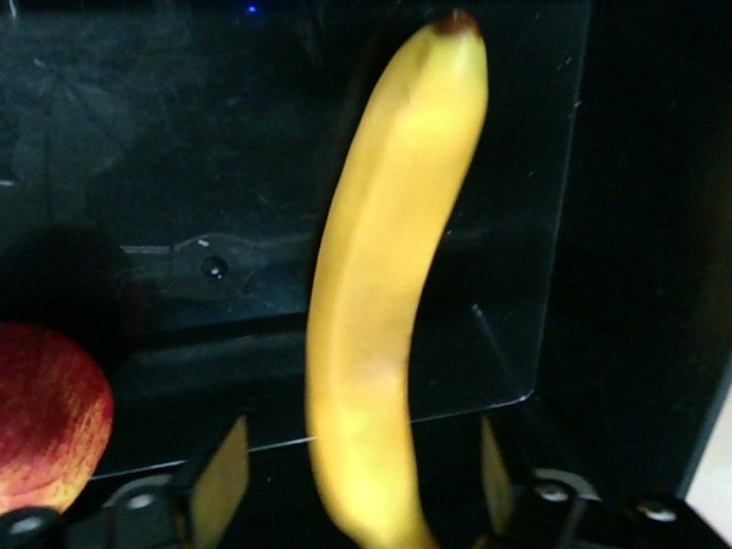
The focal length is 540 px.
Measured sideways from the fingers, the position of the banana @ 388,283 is 0.007 m right.
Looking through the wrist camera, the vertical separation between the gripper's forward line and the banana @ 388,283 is 0.043 m up.
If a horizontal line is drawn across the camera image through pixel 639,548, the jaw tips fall above it.
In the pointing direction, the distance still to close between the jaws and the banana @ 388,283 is 0.025 m.
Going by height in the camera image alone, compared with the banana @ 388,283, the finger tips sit lower.
